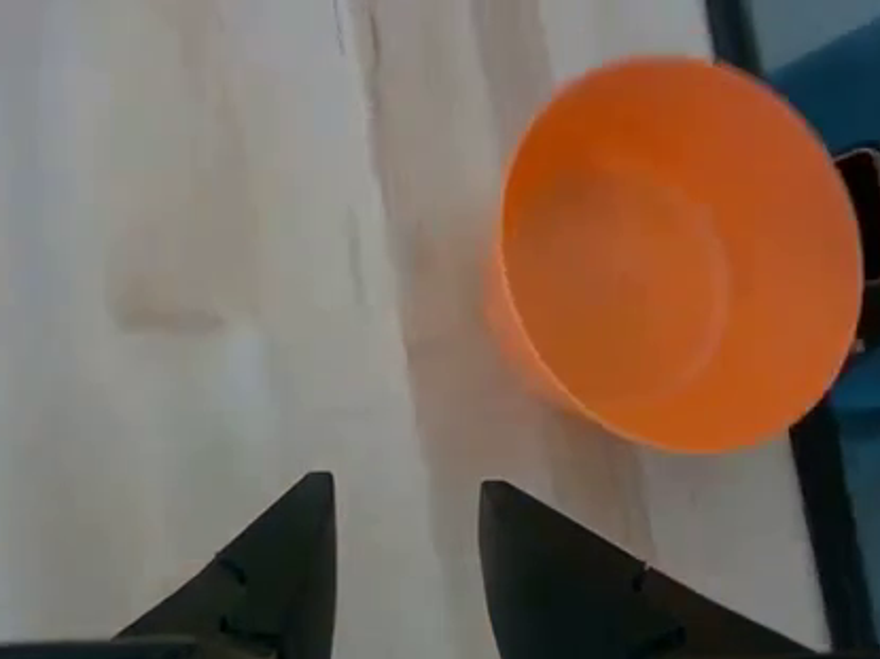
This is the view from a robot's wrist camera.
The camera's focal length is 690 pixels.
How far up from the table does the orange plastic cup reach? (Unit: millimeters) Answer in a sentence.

As it sits, the orange plastic cup is 49mm tall.

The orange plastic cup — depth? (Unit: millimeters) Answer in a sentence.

Along the camera's viewing axis, the orange plastic cup is 250mm out.

